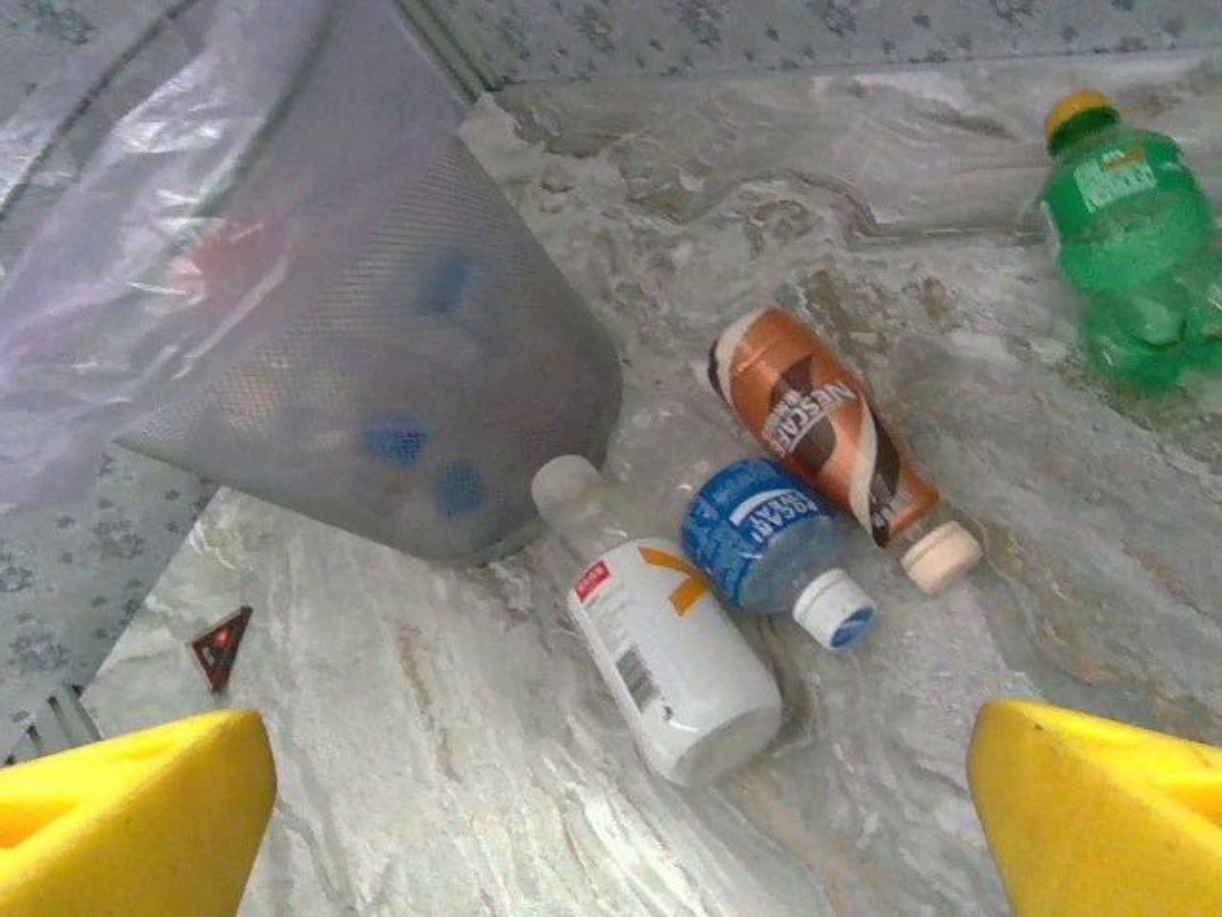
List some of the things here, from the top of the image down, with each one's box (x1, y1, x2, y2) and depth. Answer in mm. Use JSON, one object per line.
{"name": "clear plastic bag", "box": [0, 0, 462, 514], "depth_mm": 237}
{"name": "mesh trash bin", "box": [0, 0, 621, 562], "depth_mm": 326}
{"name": "green plastic bottle", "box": [1041, 90, 1222, 392], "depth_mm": 314}
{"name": "brown Nescafe bottle", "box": [708, 308, 981, 594], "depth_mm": 364}
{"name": "white plastic bottle", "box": [533, 455, 783, 785], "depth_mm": 310}
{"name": "black red triangular object", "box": [187, 606, 252, 693], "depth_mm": 583}

